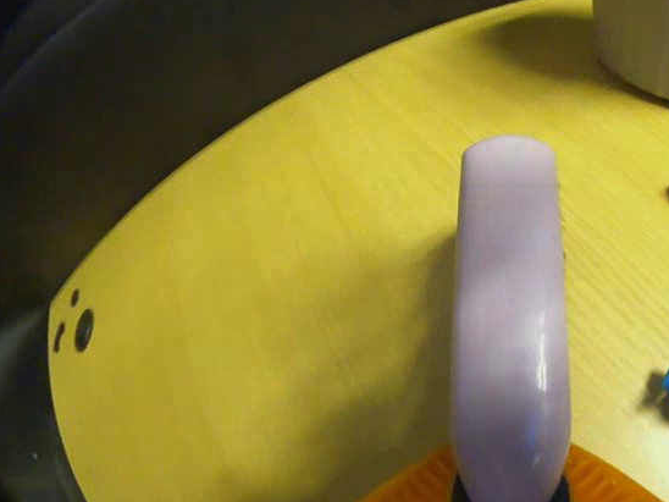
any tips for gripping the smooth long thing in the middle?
close on its long sides, firmly enough not to slip
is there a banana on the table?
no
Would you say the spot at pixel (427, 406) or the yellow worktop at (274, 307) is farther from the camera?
yellow worktop at (274, 307)
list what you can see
A yellow wood-grain tabletop, a glossy pale lilac handle-like object, part of a rounded whitish object, a bit of something blue, and orange ribbed pieces at the bottom edge.
